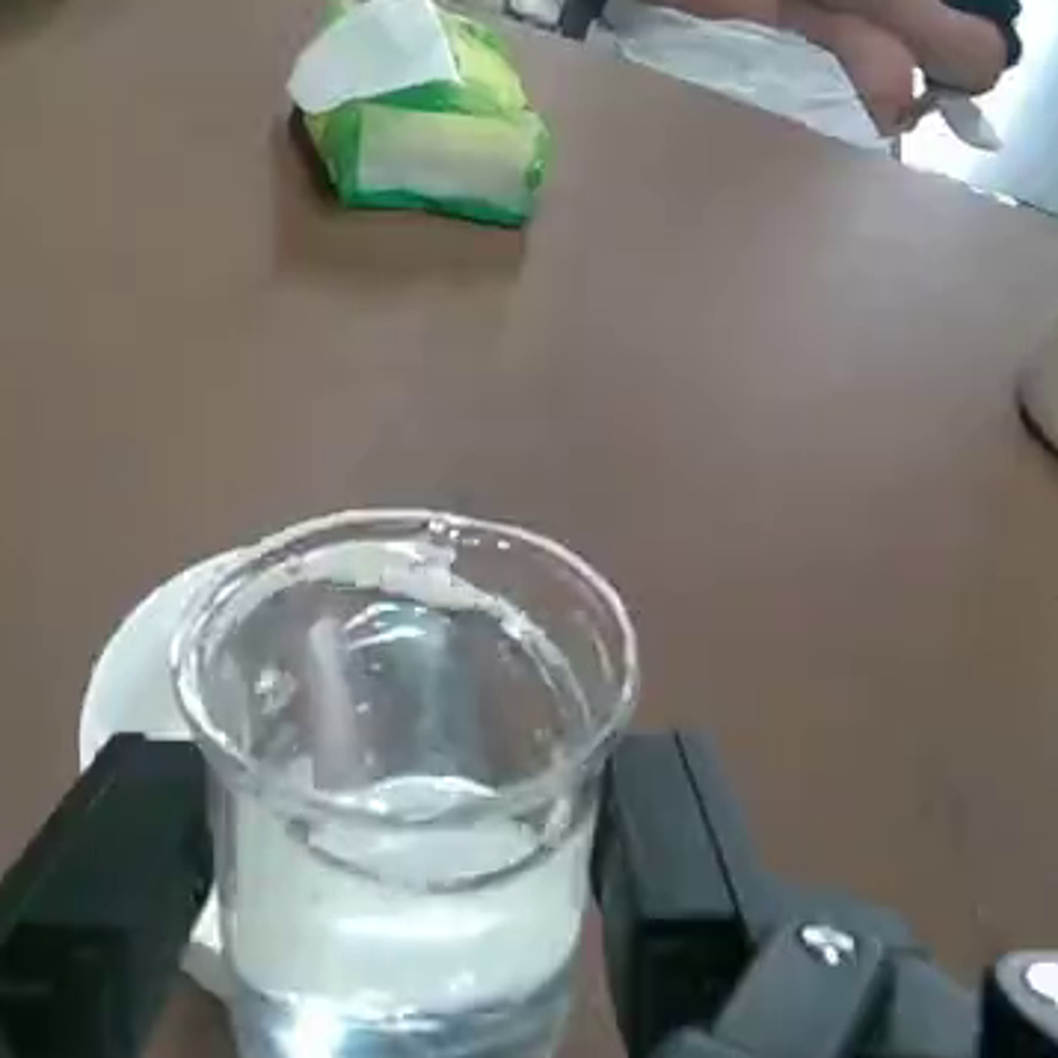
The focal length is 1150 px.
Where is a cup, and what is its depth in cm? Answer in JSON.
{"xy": [404, 680], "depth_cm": 14.6}
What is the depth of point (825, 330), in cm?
57.2
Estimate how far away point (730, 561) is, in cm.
42.1
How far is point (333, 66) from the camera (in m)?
0.553
